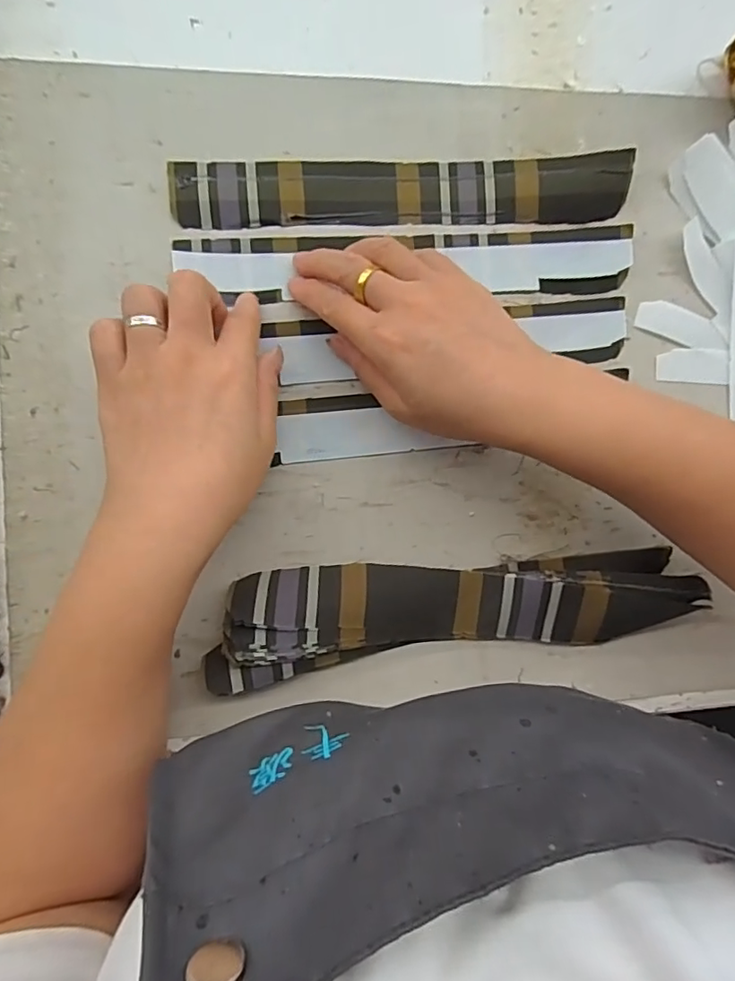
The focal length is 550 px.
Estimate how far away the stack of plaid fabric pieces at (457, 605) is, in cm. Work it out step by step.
Opposite edges: (207, 653), (707, 583)
Physical size ≈ 27.9 cm
Size in the image = sqrt((707 - 207)^2 + (653 - 583)^2) = 505 px
Depth = focal length * physical size / size in the image = 550 * 27.9 / 505 = 30.4 cm
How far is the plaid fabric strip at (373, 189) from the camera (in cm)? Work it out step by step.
Opposite edges: (170, 198), (630, 186)
Physical size ≈ 26.2 cm
Size in the image = sqrt((630 - 170)^2 + (198 - 186)^2) = 460 px
Depth = focal length * physical size / size in the image = 550 * 26.2 / 460 = 31.3 cm
